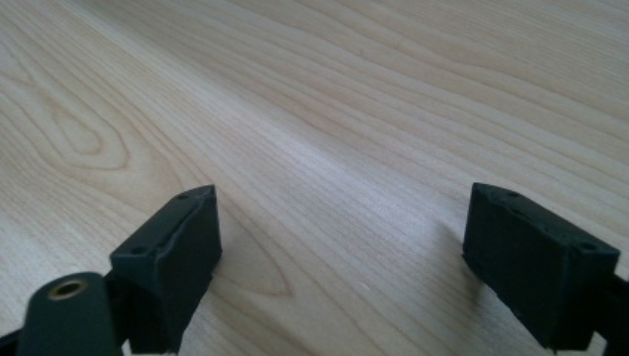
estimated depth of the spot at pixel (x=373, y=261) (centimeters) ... 10.1
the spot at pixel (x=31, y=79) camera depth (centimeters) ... 14.2
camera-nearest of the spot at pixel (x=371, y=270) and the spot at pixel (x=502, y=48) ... spot at pixel (x=371, y=270)
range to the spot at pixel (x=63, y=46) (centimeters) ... 15.3
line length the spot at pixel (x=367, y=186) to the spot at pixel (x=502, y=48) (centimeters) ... 10.0
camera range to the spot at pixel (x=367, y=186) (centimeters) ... 11.5
